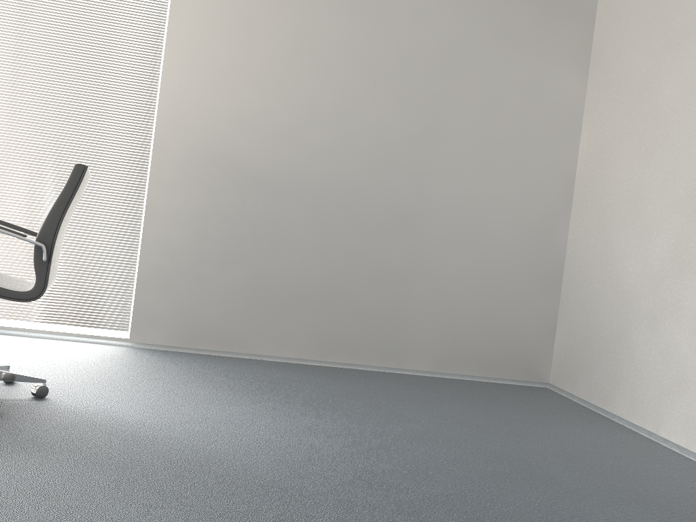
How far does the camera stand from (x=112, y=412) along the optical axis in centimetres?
262

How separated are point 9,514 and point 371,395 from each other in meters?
2.21

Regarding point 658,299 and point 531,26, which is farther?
point 531,26

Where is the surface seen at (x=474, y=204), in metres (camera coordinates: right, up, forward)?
(0.94, 0.42, 4.47)

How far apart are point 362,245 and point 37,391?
235cm

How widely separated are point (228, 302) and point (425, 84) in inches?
83.5

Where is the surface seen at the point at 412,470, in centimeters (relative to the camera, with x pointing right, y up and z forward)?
(25, -82, 235)

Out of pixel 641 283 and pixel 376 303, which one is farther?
pixel 376 303

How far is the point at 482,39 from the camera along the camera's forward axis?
445 cm

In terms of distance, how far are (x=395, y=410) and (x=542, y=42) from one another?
9.85ft

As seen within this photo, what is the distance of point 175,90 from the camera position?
415 centimetres

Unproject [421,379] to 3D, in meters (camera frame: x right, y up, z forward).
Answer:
(0.52, -0.84, 4.26)

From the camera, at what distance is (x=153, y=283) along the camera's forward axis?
4162mm

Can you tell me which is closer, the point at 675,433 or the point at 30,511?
the point at 30,511

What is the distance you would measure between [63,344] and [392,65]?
2962mm

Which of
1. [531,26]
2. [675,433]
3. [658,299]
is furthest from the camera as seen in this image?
[531,26]

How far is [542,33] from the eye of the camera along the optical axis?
4.52m

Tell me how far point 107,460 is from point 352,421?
1.22 m

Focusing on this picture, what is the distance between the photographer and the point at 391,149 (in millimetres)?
4375

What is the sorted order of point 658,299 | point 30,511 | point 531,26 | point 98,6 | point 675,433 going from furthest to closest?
point 531,26 → point 98,6 → point 658,299 → point 675,433 → point 30,511

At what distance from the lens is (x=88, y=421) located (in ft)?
8.06

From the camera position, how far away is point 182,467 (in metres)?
2.09

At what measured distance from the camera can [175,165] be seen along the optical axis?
4.16 m
